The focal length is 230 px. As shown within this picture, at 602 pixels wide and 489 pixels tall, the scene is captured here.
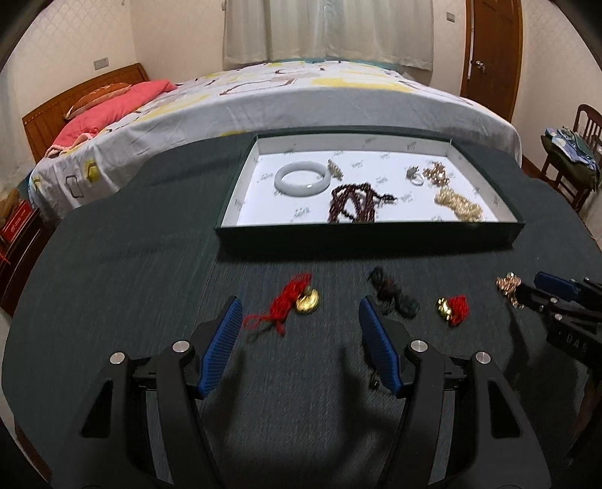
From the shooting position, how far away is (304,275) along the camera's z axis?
0.18m

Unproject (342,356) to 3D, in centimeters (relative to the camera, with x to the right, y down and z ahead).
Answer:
(2.8, 7.7, 14.3)

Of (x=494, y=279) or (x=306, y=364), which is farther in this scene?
(x=494, y=279)

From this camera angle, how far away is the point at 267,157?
336 millimetres

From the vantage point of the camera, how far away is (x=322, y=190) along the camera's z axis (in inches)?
10.37

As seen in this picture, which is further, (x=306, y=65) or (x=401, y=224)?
(x=306, y=65)

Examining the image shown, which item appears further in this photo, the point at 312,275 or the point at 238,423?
the point at 312,275

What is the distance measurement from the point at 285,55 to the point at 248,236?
1.79 metres

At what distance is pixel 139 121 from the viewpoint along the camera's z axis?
1.627 feet

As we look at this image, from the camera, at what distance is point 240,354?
146 millimetres

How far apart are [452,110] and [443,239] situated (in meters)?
0.47

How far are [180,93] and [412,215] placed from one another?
1133 millimetres

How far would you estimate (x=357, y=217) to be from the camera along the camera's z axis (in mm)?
227

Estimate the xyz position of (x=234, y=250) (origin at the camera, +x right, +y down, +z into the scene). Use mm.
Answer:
(-59, 6, 202)

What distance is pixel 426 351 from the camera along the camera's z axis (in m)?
0.07

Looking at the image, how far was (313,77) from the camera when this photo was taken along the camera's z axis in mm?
598

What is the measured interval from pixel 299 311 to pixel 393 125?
48.2 centimetres

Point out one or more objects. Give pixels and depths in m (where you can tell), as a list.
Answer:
- chair [578, 173]
- red-tasselled gold charm [297, 303]: 0.167 m
- dark green box [376, 237]: 0.187 m
- ring [414, 177]
- red pillow [113, 109]
- bed [301, 98]: 0.445 m
